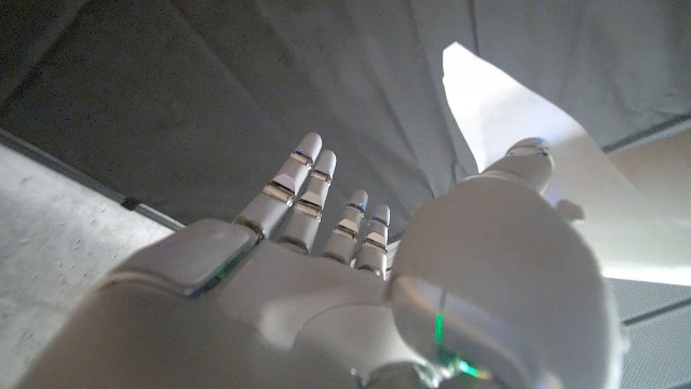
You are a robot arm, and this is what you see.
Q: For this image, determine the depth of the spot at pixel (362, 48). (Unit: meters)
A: 0.400
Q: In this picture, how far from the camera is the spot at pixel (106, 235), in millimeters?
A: 547
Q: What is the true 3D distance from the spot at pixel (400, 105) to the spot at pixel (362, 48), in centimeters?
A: 12.6
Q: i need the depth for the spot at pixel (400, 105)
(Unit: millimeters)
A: 479
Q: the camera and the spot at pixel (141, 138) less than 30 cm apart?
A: nope
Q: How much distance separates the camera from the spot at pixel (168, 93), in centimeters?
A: 40.7
